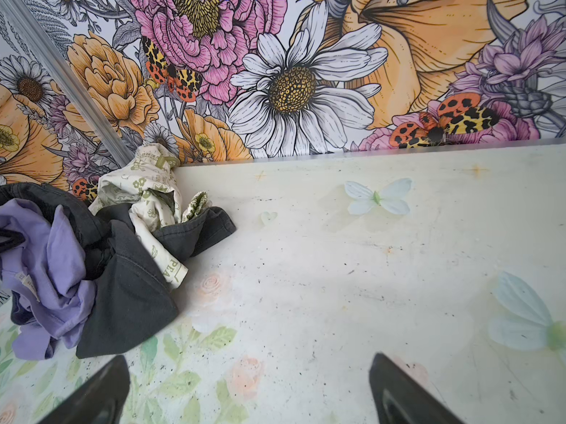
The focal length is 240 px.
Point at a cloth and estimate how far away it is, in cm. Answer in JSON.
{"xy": [42, 268], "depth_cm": 38.2}
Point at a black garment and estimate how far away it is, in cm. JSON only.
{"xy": [133, 309], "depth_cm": 37.2}
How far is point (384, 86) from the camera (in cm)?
42.5
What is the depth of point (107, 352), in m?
0.376
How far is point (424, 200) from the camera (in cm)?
37.1
